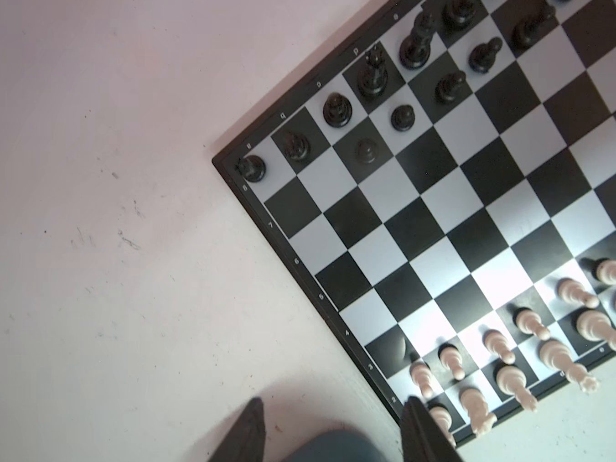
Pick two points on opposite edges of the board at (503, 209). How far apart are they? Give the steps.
Real size ≈ 28.3 cm
Edge pixels: (383, 7), (595, 365)
Size in pixels = √((595 − 383)² + (365 − 7)²) = 416 px
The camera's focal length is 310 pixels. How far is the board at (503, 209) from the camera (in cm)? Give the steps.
Depth = focal length × real size ÷ size in pixels = 310 × 28.3 ÷ 416 = 21.1 cm
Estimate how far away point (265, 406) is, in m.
0.271
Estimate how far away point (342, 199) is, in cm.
22.2
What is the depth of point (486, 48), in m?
0.188
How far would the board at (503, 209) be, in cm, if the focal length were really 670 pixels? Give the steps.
Depth = focal length × real size ÷ size in pixels = 670 × 28.3 ÷ 416 = 45.6 cm
